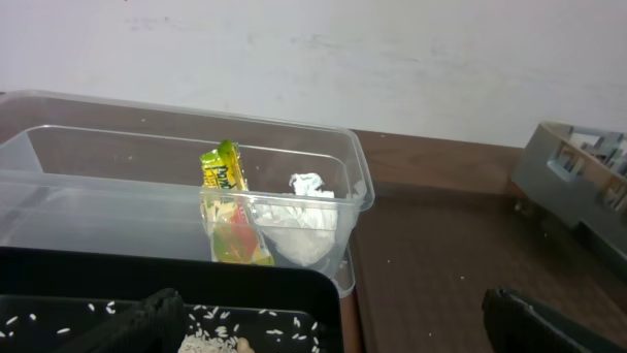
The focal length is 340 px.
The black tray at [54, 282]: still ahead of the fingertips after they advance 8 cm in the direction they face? yes
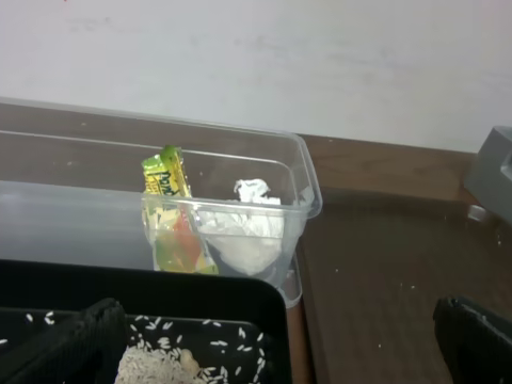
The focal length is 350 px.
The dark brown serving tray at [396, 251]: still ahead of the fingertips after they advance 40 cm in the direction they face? no
